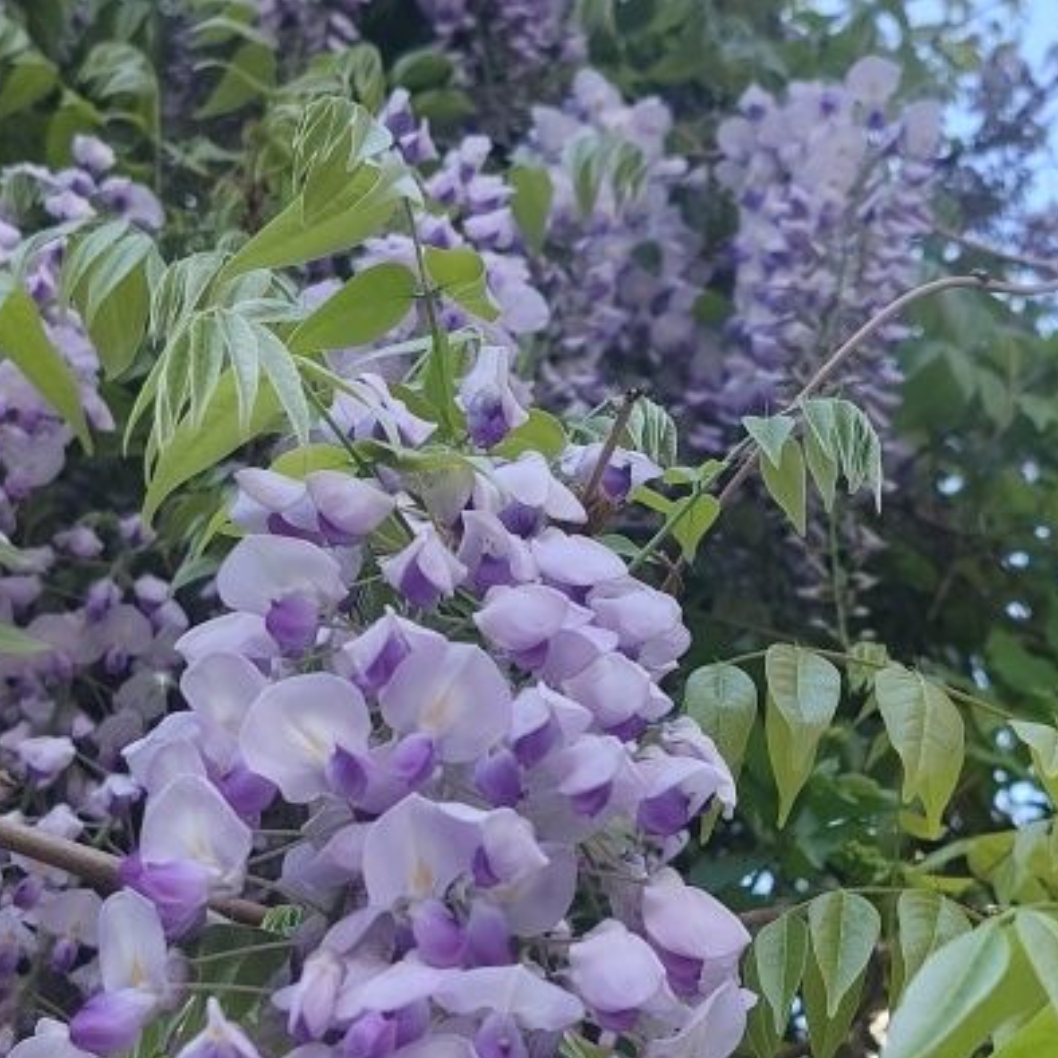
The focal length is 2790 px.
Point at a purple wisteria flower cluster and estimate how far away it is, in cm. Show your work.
Position in the image: (825, 232)
Edge pixels: (790, 393), (863, 57)
Size in the image = √((863 - 790)² + (393 - 57)²) = 344 px
True size ≈ 11.7 cm
Depth = focal length · true size / size in the image = 2790 · 11.7 / 344 = 94.9 cm
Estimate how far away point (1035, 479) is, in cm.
101.0
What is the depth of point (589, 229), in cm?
95.2
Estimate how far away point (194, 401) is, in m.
0.54
